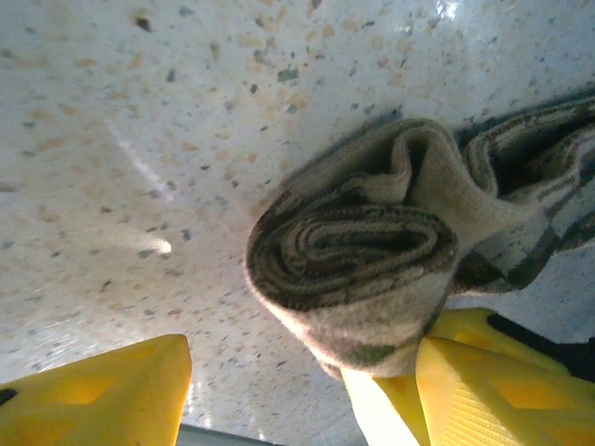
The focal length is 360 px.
Report the depth value at the spot at pixel (x=256, y=354). Answer in a sentence.

The spot at pixel (x=256, y=354) appears at a camera distance of 151 millimeters.

Figure out whether the spot at pixel (x=72, y=419) or the spot at pixel (x=250, y=167) is nearer the camera. Answer in a sentence.

Of the spot at pixel (x=250, y=167) and the spot at pixel (x=72, y=419), the camera is closer to the spot at pixel (x=72, y=419).

Find the distance between the spot at pixel (x=209, y=379) and the camera. Answer in a sentence.

The spot at pixel (x=209, y=379) is at a depth of 154 millimeters.

In this picture, how far from the camera is the spot at pixel (x=226, y=107)? Answer in a sentence.

Seen from the camera, the spot at pixel (x=226, y=107) lies at a depth of 68 millimeters.

Which is closest to the camera between the spot at pixel (x=286, y=391) and the spot at pixel (x=524, y=86)? Answer in a sentence.

Measured from the camera, the closer of the spot at pixel (x=286, y=391) and the spot at pixel (x=524, y=86) is the spot at pixel (x=524, y=86).

How far is the spot at pixel (x=524, y=86) located from the spot at pixel (x=286, y=391)? Answer in a sentence.

The spot at pixel (x=286, y=391) lies at a distance from the spot at pixel (x=524, y=86) of about 178 millimeters.

